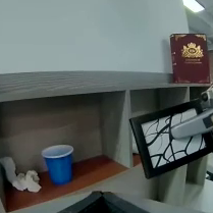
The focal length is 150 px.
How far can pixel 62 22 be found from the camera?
1.303ft

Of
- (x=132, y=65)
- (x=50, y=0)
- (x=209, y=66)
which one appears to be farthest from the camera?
(x=209, y=66)

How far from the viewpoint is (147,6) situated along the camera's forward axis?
23.66 inches

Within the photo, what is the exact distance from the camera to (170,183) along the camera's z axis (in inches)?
25.04

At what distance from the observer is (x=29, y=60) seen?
352 mm

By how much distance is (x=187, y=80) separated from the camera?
639 mm

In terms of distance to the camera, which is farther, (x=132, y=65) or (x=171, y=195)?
(x=171, y=195)

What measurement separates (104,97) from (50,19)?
265 mm

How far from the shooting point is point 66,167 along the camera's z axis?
32.1cm

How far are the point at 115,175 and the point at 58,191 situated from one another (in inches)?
5.62

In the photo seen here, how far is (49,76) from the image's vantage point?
37.8 cm

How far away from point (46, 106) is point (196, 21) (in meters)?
4.595

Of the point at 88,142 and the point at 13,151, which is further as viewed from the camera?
the point at 88,142

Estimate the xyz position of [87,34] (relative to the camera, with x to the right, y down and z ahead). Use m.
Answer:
(-0.057, -0.220, 0.443)

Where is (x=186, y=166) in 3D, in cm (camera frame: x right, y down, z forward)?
(33.0, 24.4, 56.9)

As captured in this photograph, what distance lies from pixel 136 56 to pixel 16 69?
40.8 cm

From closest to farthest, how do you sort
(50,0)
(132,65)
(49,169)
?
(49,169)
(50,0)
(132,65)

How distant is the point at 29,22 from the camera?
0.348 m

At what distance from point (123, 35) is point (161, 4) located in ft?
1.141

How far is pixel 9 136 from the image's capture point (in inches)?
13.20

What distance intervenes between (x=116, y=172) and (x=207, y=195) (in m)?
0.649

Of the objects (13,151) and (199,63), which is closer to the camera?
(13,151)

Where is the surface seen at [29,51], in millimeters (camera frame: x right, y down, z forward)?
(-192, -140, 351)
